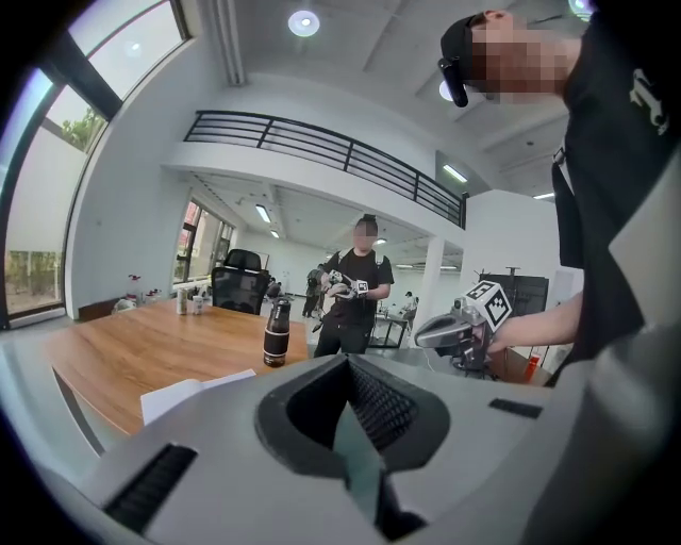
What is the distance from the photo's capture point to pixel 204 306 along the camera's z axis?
0.910 m

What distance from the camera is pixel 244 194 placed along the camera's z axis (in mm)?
3255

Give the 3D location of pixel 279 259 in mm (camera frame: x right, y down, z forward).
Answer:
(-2355, -586, 5582)

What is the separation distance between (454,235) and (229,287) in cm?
404.5

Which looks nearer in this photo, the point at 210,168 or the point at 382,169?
the point at 210,168

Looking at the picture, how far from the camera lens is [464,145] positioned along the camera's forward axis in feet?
10.759

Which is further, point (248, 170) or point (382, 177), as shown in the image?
point (382, 177)

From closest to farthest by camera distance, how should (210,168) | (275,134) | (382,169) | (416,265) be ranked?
(210,168) → (275,134) → (382,169) → (416,265)

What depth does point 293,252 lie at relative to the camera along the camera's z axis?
5692 mm

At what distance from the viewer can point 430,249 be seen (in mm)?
3101

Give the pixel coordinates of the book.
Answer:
(197, 390)

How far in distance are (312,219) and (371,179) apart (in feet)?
7.224

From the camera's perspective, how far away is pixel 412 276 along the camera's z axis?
5537mm

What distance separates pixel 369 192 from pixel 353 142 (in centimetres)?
111.3

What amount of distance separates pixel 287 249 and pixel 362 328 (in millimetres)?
5078

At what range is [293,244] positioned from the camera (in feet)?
18.569

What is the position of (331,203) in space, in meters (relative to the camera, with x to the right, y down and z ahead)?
(-0.269, -1.505, 3.208)

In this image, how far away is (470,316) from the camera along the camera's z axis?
0.828 feet
